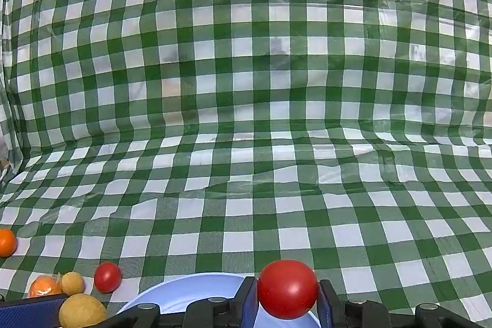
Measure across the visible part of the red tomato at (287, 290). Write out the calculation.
Physical size ~ 2.7 cm
Endpoints: (287, 259), (287, 319)
Size in the image = 319 - 259 = 60 px
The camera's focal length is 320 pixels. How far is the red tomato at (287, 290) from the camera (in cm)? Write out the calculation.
Distance = focal length * physical size / size in the image = 320 * 2.7 / 60 = 14.4 cm
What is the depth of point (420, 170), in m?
0.47
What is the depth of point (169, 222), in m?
0.38
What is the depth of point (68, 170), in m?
0.46
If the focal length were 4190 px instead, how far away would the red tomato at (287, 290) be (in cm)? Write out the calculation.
Distance = focal length * physical size / size in the image = 4190 * 2.7 / 60 = 188.6 cm
